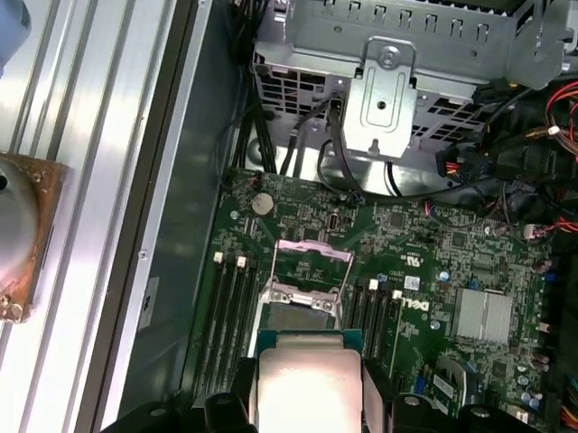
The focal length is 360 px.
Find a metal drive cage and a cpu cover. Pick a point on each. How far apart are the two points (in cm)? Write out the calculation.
Metal drive cage: pixel (388, 90), depth ≈ 25.3 cm
Cpu cover: pixel (313, 246), depth ≈ 27.5 cm
Gap in the image plane ≈ 12.4 cm
Depth gap = 27.5 - 25.3 = 2.2 cm
Distance = √(gap in the image plane² + depth gap²) = √(12.4² + 2.2²) = 12.6 cm
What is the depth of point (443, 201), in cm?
33.6
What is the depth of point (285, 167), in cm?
34.6
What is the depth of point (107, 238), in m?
0.350
